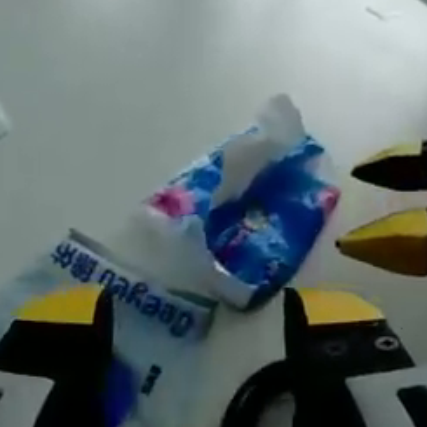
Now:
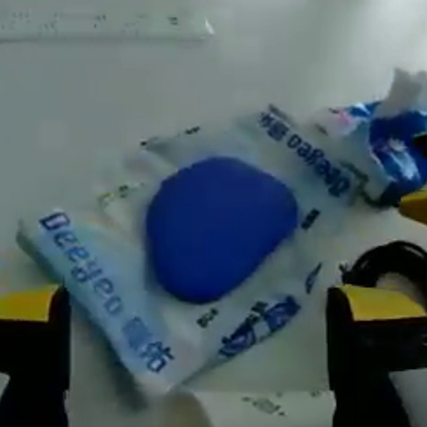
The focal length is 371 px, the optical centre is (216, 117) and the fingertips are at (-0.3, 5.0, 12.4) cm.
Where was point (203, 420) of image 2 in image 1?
out of view
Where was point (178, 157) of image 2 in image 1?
out of view
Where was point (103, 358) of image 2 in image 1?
out of view
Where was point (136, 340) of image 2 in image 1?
out of view
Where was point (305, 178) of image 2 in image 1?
[136, 321]
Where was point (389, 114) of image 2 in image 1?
[241, 184]
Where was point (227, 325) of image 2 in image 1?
out of view
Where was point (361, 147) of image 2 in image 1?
[199, 256]
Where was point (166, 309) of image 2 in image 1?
out of view
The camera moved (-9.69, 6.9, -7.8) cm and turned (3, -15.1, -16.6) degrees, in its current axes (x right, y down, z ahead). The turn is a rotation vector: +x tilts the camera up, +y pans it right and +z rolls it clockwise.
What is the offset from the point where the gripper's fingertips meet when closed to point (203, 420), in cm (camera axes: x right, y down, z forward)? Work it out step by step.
Same point in image 1: out of view, so can't triangulate
Depth by eye ~ 13.7 cm
Right of the camera ~ -0.6 cm
Down from the camera ~ 14.9 cm
Offset = (right, down, depth) - fingertips = (-0.6, 14.9, 13.7) - (-0.3, 5.0, 12.4) = (-0.3, 9.9, 1.3) cm
Would closing now pinch that exact spot? no
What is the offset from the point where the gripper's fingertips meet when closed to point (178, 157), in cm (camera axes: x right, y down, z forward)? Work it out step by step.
Same point in image 1: out of view, so can't triangulate
Depth by eye ~ 23.5 cm
Right of the camera = (x - centre x) * depth / focal length = (178 - 216) * 23.5 / 371 = -2.4 cm
Down from the camera = (y - centre y) * depth / focal length = (157 - 117) * 23.5 / 371 = 2.5 cm
Offset = (right, down, depth) - fingertips = (-2.4, 2.5, 23.5) - (-0.3, 5.0, 12.4) = (-2.1, -2.5, 11.1) cm
Would closing now pinch that exact spot? no
